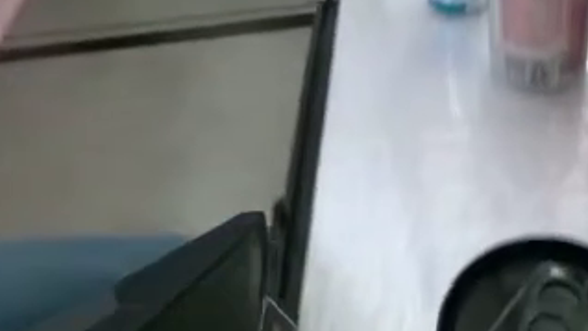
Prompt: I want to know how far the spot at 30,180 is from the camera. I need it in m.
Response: Estimated at 1.65 m.

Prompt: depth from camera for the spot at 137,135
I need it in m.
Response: That's 1.64 m.

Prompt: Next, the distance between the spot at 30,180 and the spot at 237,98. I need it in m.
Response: 0.56 m or so.

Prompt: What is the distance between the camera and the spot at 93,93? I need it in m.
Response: Approximately 1.80 m.

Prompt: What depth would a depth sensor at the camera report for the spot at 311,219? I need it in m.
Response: 0.38 m from the camera.

